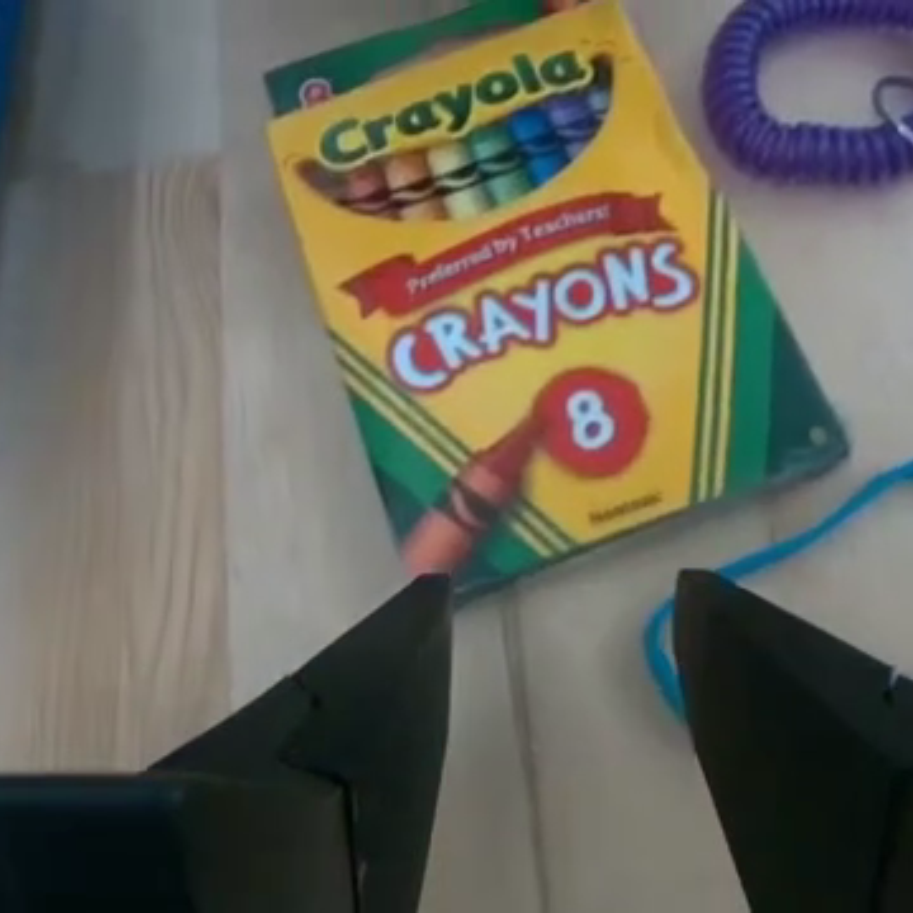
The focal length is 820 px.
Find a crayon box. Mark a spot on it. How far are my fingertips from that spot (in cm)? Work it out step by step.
Where the fingertips would meet: at (573, 607), depth ≈ 11.0 cm
Crayon box: at (584, 389), depth ≈ 13.1 cm
Forward = object depth - fingertip depth = 13.1 - 11.0 = 2.1 cm
Right of the fingertips ≈ 0.4 cm
Down from the fingertips ≈ -3.1 cm
Total distance = sqrt(forward^2 + right^2 + down^2) = sqrt(2.1^2 + 0.4^2 + (-3.1)^2) = 3.8 cm
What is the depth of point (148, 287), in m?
0.156
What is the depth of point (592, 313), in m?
0.135
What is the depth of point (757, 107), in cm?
15.5
